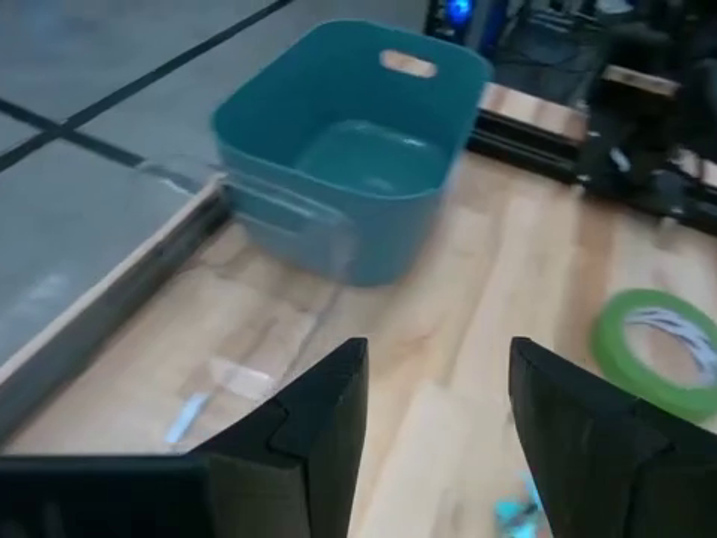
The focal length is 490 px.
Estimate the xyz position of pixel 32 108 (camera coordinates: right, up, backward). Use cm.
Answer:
(-125.5, 62.0, -196.4)

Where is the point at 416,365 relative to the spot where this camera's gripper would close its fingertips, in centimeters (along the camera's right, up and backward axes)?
(2.7, -5.6, -27.0)

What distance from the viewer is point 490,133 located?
1.920 feet

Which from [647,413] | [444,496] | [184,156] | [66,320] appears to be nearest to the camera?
[647,413]

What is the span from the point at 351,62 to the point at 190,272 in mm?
289

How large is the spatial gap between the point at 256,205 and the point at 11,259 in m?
1.427

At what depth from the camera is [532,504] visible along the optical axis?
0.310 meters

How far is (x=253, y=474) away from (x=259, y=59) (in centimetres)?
260.9

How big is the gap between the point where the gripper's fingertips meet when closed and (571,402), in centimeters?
3.8

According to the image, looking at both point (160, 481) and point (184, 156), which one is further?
point (184, 156)

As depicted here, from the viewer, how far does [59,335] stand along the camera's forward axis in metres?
0.355

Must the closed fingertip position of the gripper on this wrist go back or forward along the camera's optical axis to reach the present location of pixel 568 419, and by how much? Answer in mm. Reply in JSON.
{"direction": "back", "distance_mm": 33}

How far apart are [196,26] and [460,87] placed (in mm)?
2484

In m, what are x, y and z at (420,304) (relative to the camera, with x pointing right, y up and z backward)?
(0.055, -0.031, -0.419)

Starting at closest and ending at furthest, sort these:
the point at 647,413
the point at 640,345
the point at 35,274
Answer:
the point at 647,413 → the point at 640,345 → the point at 35,274

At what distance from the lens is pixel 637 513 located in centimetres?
5.7

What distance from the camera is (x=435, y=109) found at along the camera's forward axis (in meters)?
0.537

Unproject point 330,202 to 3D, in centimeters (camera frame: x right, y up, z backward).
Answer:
(-1.8, 4.5, -33.5)

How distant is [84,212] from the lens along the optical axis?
5.288 ft

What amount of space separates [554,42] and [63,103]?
7.145 ft

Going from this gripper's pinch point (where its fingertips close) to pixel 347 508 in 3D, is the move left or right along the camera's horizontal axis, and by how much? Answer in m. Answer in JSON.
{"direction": "left", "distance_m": 0.021}

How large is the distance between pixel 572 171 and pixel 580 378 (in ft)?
1.730

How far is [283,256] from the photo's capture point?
412 millimetres

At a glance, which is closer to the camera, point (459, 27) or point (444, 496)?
point (444, 496)

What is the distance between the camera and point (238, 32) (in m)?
2.564

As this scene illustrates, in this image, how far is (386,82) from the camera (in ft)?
1.777
